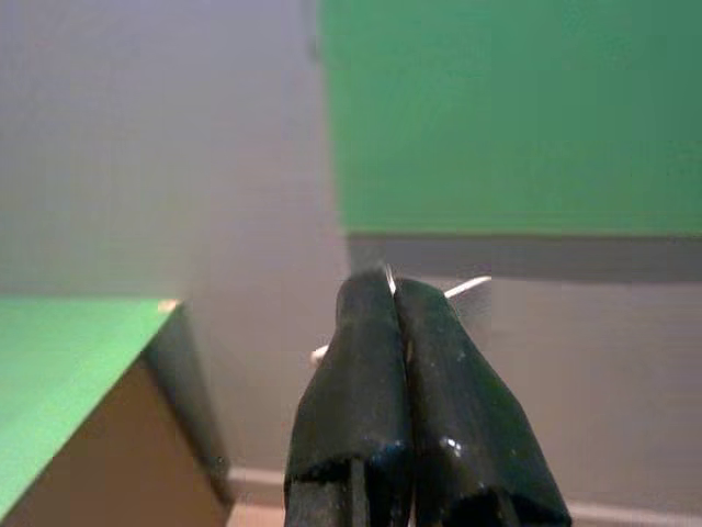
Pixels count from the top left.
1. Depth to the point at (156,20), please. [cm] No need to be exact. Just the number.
43
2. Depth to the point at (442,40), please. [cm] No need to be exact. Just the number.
38
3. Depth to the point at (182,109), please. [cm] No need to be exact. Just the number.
47
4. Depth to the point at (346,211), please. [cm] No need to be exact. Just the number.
48
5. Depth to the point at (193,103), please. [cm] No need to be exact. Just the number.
46
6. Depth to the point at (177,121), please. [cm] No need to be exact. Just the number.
48
